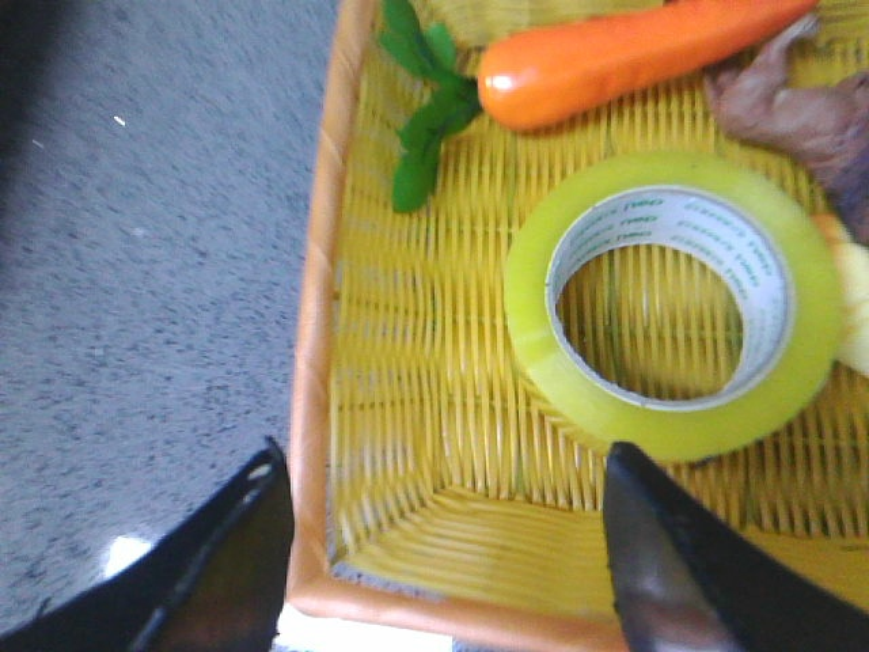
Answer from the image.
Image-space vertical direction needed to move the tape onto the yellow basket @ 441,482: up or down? Down
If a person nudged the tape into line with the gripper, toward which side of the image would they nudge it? Left
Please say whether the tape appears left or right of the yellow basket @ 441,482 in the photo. Right
